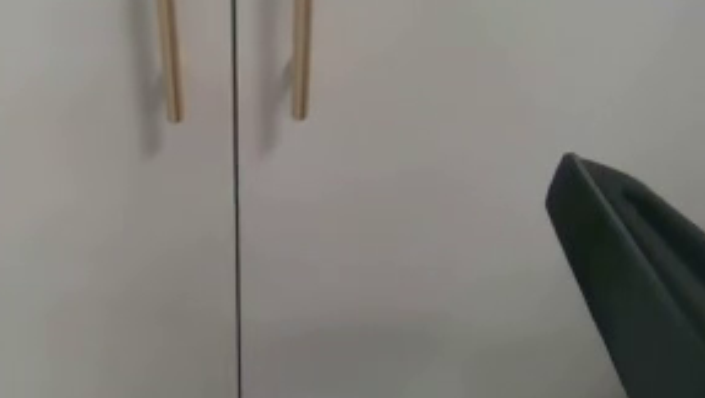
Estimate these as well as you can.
Prompt: Is the spot at pixel (57, 163) nearer the camera than the cabinet doors @ (234, 264), or is it the reverse? Answer in a sentence.
Response: Of the spot at pixel (57, 163) and the cabinet doors @ (234, 264), nearest the camera position is the spot at pixel (57, 163).

Prompt: Which one is farther, camera-wise: the spot at pixel (534, 33) or the spot at pixel (509, 374)? Answer in a sentence.
Response: Of the two, the spot at pixel (534, 33) and the spot at pixel (509, 374), the farther is the spot at pixel (509, 374).

Prompt: i need the depth for the spot at pixel (332, 214)
In m, please. Answer in a sentence.
Response: The spot at pixel (332, 214) appears at a camera distance of 0.563 m.

Prompt: Estimate the camera's range to the spot at pixel (421, 347). In m, please. Answer in a sentence.
Response: In this image, the depth of the spot at pixel (421, 347) is roughly 0.671 m.

Prompt: distance camera the spot at pixel (281, 119)
In m, please. Answer in a sentence.
Response: The depth of the spot at pixel (281, 119) is 0.504 m.

Prompt: What's the range from the camera to the spot at pixel (271, 104) in m? Answer in a sentence.
Response: The camera depth at the spot at pixel (271, 104) is 0.496 m.

Prompt: distance the spot at pixel (421, 347) and the cabinet doors @ (234, 264)
In m, please. Answer in a sentence.
Response: Going straight from the spot at pixel (421, 347) to the cabinet doors @ (234, 264) covers 0.183 m.

Prompt: Calculate the distance from the spot at pixel (271, 104) to the spot at pixel (57, 163). In m, please. Answer in a sentence.
Response: The vector from the spot at pixel (271, 104) to the spot at pixel (57, 163) has a length of 0.144 m.

